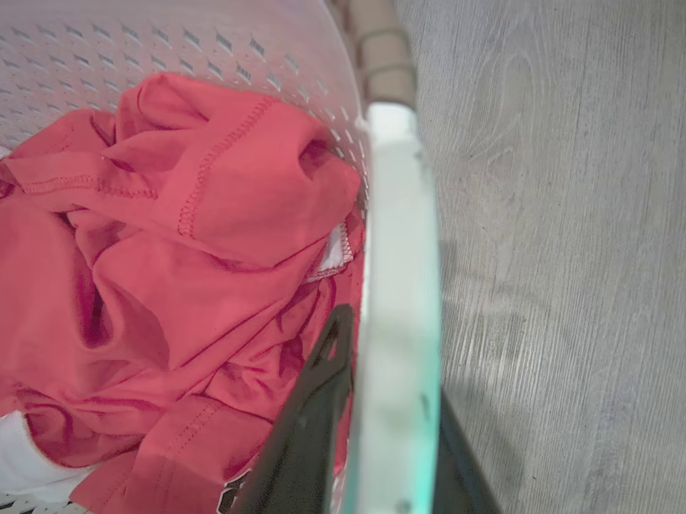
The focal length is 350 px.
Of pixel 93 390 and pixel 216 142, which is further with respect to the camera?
pixel 93 390

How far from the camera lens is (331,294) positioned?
17.0 centimetres

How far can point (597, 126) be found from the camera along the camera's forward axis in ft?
1.222

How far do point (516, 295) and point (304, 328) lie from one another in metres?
0.283

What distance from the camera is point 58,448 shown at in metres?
0.171

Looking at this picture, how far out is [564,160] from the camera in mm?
374

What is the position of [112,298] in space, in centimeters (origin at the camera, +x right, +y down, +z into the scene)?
(-9.5, 1.7, 14.8)

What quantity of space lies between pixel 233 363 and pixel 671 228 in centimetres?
45.5

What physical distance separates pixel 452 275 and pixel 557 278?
112 mm

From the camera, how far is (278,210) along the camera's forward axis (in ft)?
0.424

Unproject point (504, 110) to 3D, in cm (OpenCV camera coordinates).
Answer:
(18.4, -16.8, 38.8)

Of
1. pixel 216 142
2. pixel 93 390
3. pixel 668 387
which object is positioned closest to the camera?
pixel 216 142

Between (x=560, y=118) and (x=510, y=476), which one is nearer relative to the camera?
(x=510, y=476)

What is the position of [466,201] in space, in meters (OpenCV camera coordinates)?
(0.137, -0.062, 0.385)

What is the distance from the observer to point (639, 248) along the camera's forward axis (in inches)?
14.00

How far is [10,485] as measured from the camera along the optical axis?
172mm

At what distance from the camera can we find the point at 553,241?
0.368 m

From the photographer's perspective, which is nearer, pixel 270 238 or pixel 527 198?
pixel 270 238

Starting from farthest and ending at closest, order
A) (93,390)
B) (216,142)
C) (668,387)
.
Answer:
(668,387) → (93,390) → (216,142)

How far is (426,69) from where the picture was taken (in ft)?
1.326

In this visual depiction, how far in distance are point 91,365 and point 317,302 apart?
3.94 inches

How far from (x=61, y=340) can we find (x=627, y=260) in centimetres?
47.3

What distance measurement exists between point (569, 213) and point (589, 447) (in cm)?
24.8
